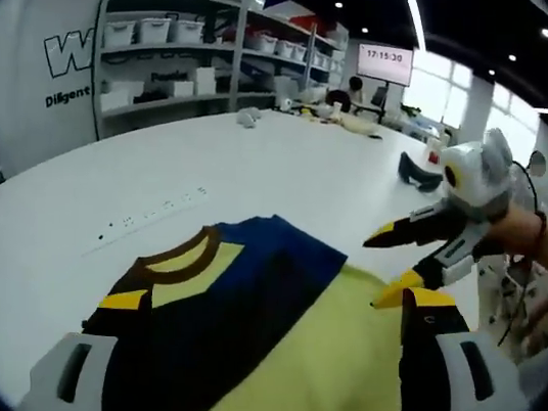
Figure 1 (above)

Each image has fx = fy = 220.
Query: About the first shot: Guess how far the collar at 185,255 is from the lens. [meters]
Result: 0.287 m
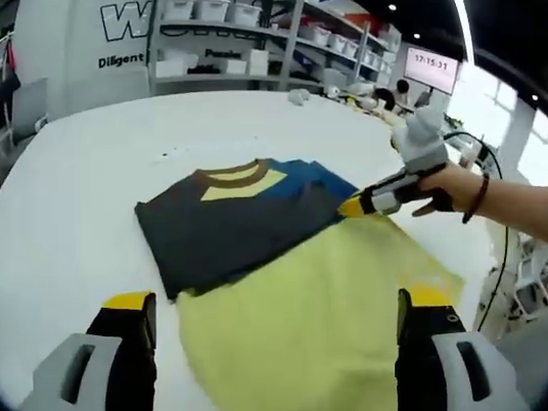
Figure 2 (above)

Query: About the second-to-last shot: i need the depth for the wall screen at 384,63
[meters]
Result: 1.510 m
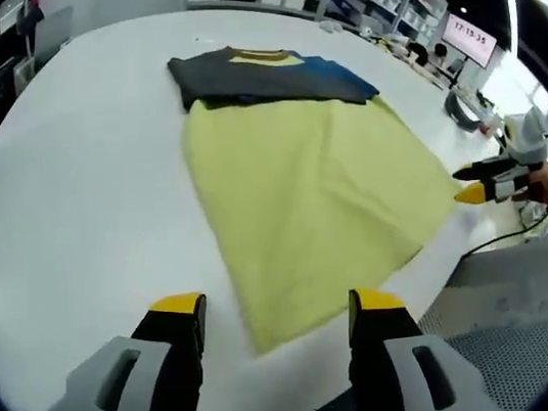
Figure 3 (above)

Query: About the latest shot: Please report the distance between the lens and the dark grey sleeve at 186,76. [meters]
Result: 0.242 m
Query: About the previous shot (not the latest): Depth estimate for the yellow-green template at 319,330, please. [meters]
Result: 0.187 m
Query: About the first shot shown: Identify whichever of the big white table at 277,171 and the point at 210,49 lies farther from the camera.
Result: the point at 210,49
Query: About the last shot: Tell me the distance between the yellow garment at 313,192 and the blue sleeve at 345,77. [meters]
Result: 0.315 m
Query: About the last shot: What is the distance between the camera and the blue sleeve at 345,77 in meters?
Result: 0.359 m
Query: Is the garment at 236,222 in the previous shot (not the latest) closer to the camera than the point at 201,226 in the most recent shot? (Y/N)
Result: N
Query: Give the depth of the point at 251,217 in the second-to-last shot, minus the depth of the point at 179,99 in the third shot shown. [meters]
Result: 0.071 m
